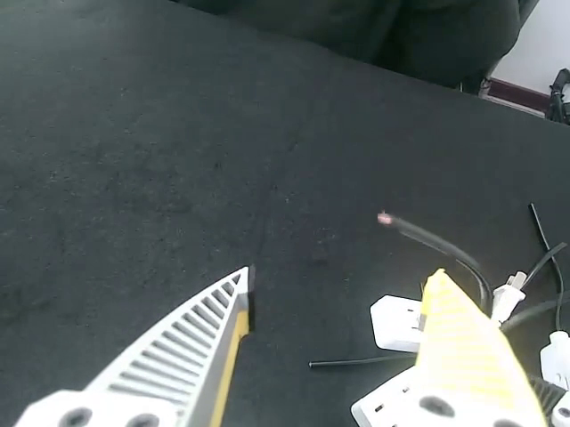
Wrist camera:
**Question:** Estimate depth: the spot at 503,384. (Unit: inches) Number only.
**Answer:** 3.1

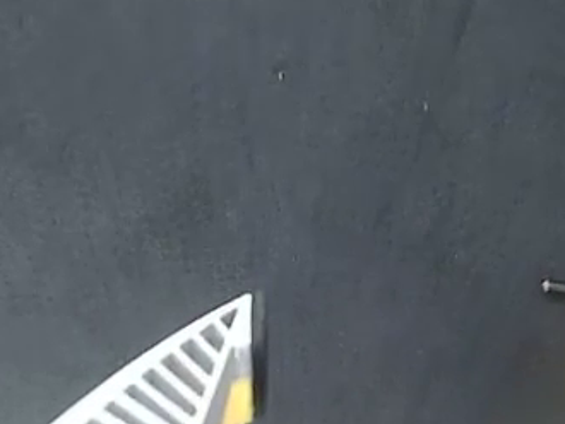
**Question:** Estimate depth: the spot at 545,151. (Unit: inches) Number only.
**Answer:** 9.2

